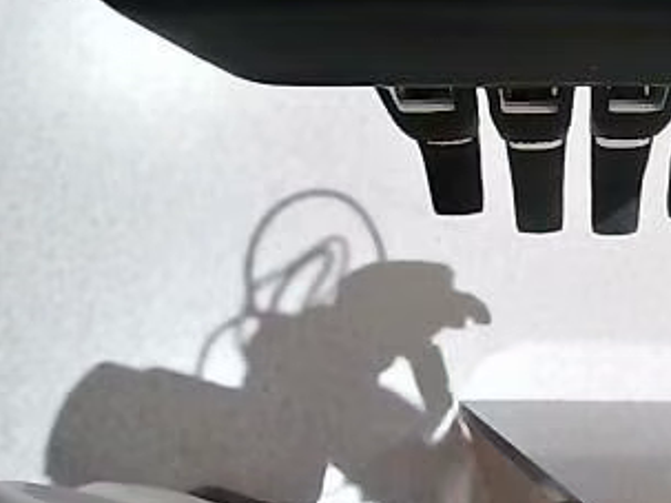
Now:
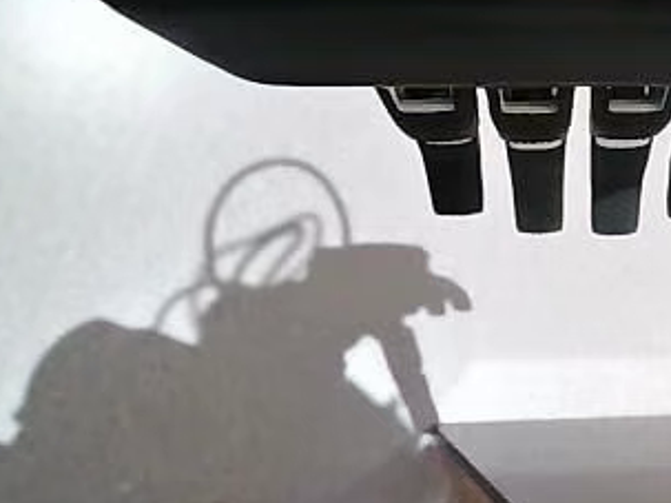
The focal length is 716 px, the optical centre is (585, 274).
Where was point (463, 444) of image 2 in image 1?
[487, 414]
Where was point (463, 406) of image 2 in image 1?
[488, 386]
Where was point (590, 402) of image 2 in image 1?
[615, 386]
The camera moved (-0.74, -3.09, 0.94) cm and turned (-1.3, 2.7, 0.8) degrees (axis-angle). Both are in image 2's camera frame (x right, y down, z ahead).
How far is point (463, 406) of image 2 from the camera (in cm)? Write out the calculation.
Match in image 1: (488, 386)
Lens distortion: small
Without the rotation = (488, 386) rotated by (1.3, -2.7, -0.8) degrees = (455, 372)
Parallax in y = 372 - 406 = -34 px
Pixels from centre = 372 - 274 = 98 px
Depth = (focal length * move down - pixels from centre * move ahead) / parallax = (716 * (-3.09) - 98 * 0.94) / (-34) = (-2212.44 - 92.12) / (-34) = -2304.56 / (-34) = 67.8 cm
